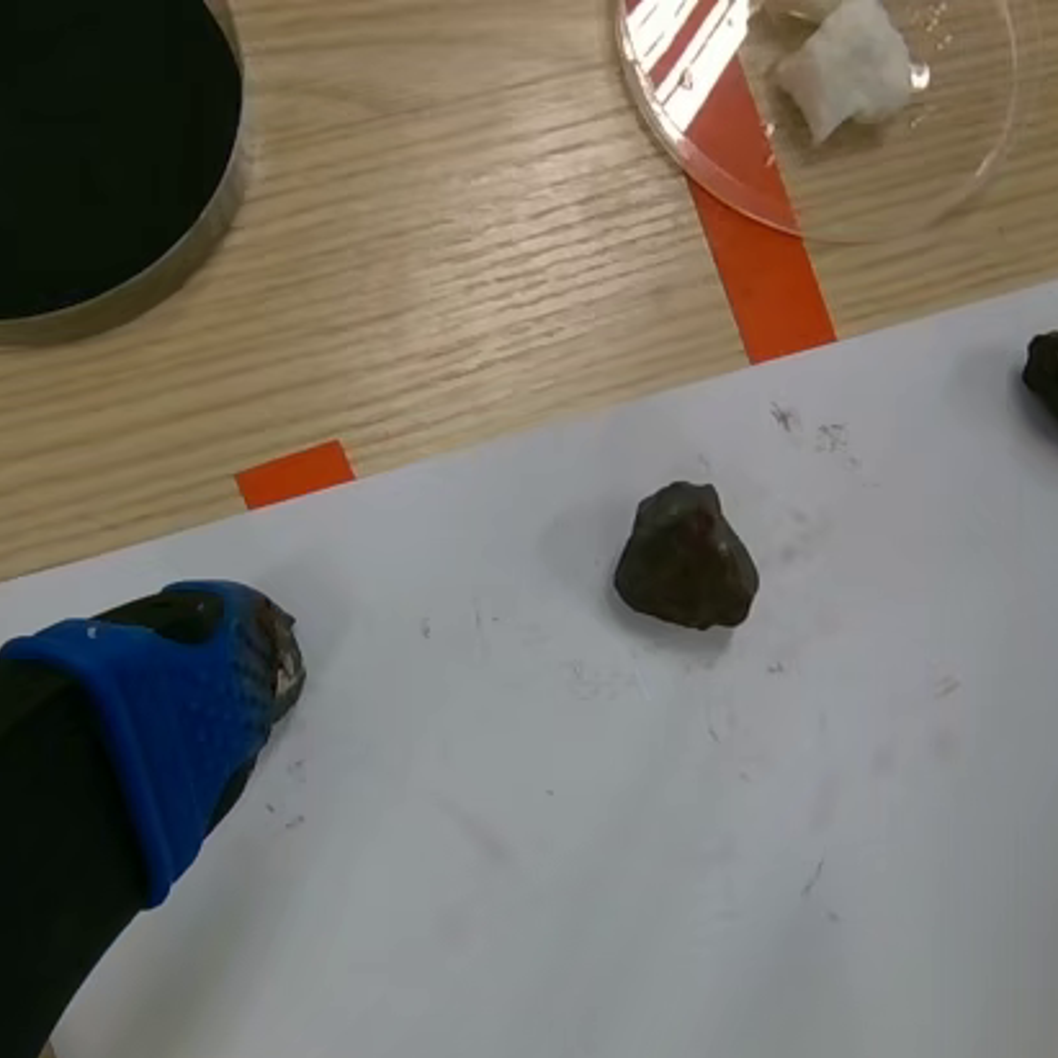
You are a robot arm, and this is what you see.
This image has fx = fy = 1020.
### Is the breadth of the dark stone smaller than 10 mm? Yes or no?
no

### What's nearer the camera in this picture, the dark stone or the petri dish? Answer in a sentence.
In the comparison between the dark stone and the petri dish, the closer to the camera is the dark stone.

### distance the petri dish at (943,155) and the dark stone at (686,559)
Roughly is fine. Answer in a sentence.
In the real scene, the petri dish and the dark stone are separated by 115 mm, point to point.

